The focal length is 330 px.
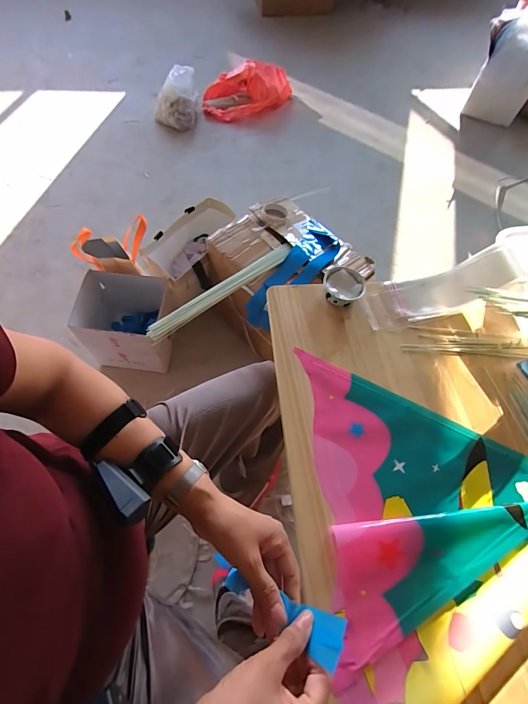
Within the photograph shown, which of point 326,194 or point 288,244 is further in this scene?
point 326,194

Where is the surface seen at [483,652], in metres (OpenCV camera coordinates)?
(0.280, 0.385, 0.433)

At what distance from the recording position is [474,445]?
1.896 feet

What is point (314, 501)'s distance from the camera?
52.0 centimetres

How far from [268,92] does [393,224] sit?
1.07 m

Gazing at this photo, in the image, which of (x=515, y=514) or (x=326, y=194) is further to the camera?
(x=326, y=194)

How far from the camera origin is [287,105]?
216.2 cm

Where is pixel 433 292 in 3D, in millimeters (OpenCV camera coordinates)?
(350, -123, 708)

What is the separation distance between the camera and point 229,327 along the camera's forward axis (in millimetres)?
1172

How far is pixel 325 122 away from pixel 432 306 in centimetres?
197.0

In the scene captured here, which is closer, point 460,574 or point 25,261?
point 460,574

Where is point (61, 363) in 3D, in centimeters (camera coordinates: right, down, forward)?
(-21.9, 1.3, 34.3)

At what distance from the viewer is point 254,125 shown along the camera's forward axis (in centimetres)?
196.2

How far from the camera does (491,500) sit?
53.5cm

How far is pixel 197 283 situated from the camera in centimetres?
111.1

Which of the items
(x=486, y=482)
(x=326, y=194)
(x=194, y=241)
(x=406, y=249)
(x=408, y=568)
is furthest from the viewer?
(x=326, y=194)

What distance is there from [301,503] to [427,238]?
1.45m

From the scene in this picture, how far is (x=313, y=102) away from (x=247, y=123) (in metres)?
0.57

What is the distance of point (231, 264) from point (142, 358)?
0.42m

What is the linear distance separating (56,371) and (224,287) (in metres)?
0.57

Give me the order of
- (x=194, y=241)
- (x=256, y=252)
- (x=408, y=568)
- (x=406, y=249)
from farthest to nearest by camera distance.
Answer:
(x=406, y=249)
(x=194, y=241)
(x=256, y=252)
(x=408, y=568)

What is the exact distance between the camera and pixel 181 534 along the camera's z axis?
945 mm

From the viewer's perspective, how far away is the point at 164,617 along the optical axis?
46.7cm
